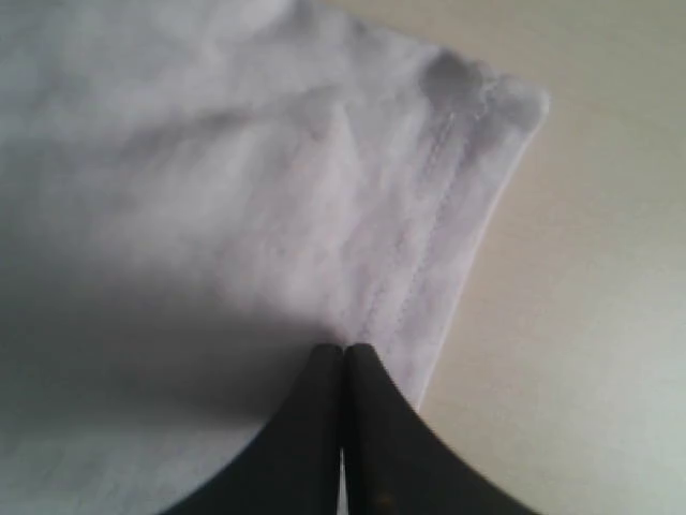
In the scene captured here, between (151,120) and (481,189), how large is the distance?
0.265 feet

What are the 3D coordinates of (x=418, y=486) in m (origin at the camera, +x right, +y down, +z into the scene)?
(0.010, 0.031, 0.066)

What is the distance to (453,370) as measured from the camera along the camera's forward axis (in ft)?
0.443

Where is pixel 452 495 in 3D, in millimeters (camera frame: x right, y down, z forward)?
(13, 31, 64)

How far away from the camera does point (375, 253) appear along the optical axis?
13.0 cm

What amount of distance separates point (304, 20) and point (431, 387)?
9.5 centimetres

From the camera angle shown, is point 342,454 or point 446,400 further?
point 446,400

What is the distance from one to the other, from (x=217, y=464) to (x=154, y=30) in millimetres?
100

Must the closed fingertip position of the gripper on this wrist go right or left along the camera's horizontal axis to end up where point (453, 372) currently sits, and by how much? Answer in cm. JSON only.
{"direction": "right", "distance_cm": 2.9}

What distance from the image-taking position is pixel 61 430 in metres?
0.118

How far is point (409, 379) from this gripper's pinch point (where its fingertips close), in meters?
0.022

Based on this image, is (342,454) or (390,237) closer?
(342,454)

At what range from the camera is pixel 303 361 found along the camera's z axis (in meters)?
0.128

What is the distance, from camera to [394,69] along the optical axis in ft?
0.423

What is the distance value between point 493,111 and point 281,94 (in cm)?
5.4

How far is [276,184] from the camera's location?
0.124 meters

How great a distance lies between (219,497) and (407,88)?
0.100 meters

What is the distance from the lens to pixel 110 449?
0.394ft

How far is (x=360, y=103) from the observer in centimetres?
12.8

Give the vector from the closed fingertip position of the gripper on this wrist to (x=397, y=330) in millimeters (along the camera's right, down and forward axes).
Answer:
(14, -8, 12)

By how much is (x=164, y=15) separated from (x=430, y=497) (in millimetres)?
109

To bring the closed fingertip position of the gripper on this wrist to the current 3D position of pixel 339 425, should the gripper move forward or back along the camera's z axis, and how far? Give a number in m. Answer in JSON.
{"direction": "back", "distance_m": 0.021}

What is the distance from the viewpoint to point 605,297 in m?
0.143

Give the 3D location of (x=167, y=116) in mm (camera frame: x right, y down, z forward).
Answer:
(-39, -27, 119)
